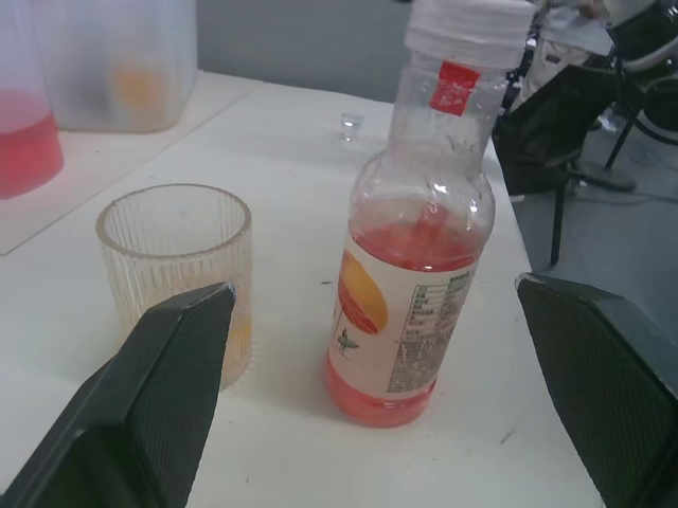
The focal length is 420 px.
Comparing how far pixel (461, 106) and pixel (559, 368) are from the camera, the nearer is pixel (559, 368).
From the viewpoint of this photo, pixel (392, 425) is 22.6cm away.
The camera's distance to pixel (114, 139) is greater than its distance to pixel (593, 434) by 40.6cm.
The image puts pixel (452, 48) at a depth of 12.9cm.
From the viewpoint of this photo, pixel (341, 306) is 20.1cm away.
The direct distance between pixel (452, 48) and pixel (559, 368) works out to 9.9cm.
